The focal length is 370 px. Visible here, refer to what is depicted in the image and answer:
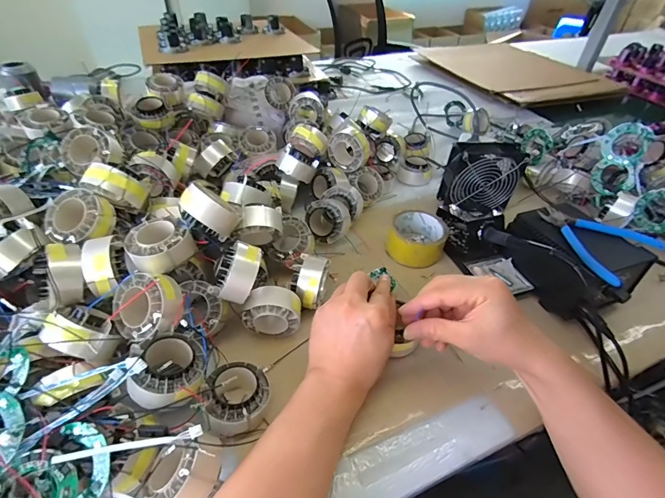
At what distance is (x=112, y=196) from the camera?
0.416 m

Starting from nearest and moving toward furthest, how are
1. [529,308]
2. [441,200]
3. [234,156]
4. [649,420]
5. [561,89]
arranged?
[529,308] → [234,156] → [441,200] → [649,420] → [561,89]

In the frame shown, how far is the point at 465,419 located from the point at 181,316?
31.4 cm

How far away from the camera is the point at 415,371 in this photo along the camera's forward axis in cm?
42.5

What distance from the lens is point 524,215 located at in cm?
51.9

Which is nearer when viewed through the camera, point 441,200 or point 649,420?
point 441,200

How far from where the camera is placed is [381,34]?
6.679 feet

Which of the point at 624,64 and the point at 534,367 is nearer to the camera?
the point at 534,367

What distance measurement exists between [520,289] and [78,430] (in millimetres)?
523

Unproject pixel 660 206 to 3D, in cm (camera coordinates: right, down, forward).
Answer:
(56.2, -7.3, 62.7)

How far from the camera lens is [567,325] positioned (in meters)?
0.488

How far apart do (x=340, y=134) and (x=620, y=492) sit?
0.545 m

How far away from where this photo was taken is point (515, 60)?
4.877ft

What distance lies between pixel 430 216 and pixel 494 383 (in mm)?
261

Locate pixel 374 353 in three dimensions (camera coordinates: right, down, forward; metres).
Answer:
(0.040, 0.101, 0.352)

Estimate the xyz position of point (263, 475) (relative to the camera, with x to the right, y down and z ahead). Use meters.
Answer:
(-0.054, 0.177, 0.286)

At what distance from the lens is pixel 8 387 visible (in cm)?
31.6

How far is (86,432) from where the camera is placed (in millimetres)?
293

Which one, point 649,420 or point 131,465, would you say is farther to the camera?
point 649,420

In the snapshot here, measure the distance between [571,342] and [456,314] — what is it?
21.0cm

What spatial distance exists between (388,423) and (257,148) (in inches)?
19.80

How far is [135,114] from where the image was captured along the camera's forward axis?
0.619 m

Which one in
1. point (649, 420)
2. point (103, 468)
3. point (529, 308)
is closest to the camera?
point (103, 468)
